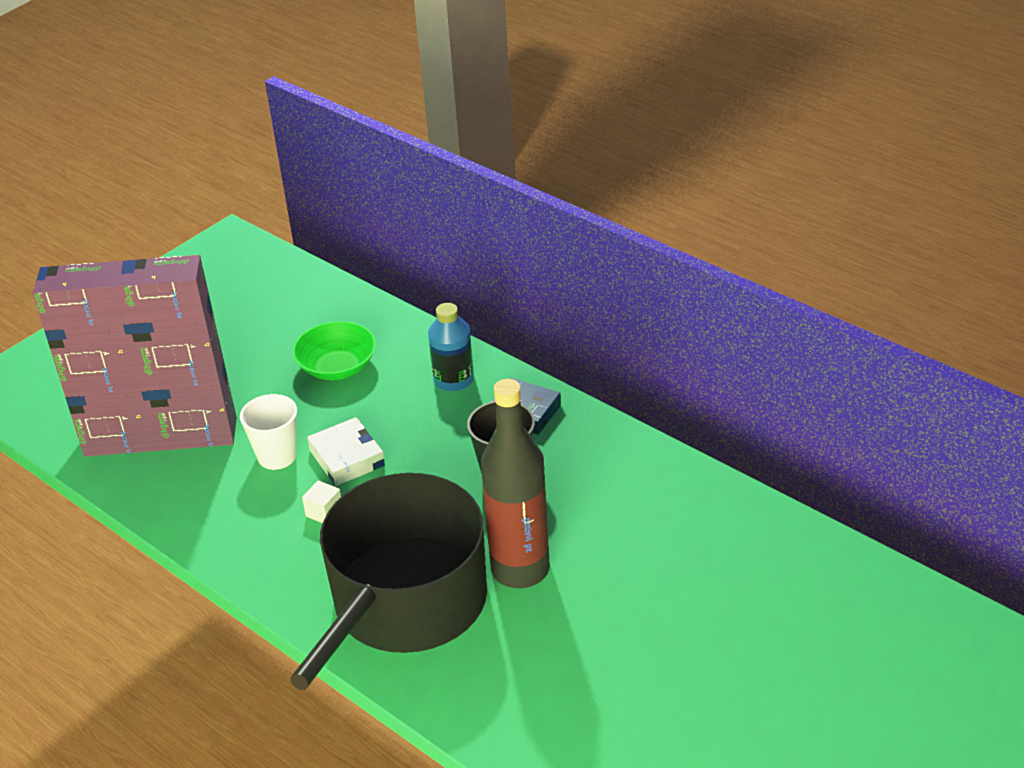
What's the z-distance of the bottle at (450, 349) from the camera?
A) 2.2 m
B) 1.1 m

A

What's the z-distance of the spot at pixel (337, 610) from the camera?
A) 0.9 m
B) 0.4 m
C) 1.9 m
D) 0.2 m

C

What's the z-distance of the bowl at (334, 350) from the camera?
A) 1.3 m
B) 2.4 m

B

What's the z-distance of the box at (137, 354) from the camera?
A) 3.2 m
B) 2.1 m

B

What's the z-distance of the spot at pixel (430, 488) from the camera?
A) 5.5 m
B) 2.0 m
C) 2.8 m
D) 3.9 m

B

What's the z-distance of the spot at pixel (893, 536) from the camera?
A) 2.2 m
B) 1.4 m
C) 1.0 m
D) 3.3 m

A

Find the depth of the spot at pixel (44, 324).
A) 4.5 m
B) 9.8 m
C) 0.9 m
D) 2.1 m

D

What distance is there between the spot at pixel (430, 488) and the box at (137, 354)?
A) 0.4 m
B) 1.0 m

A

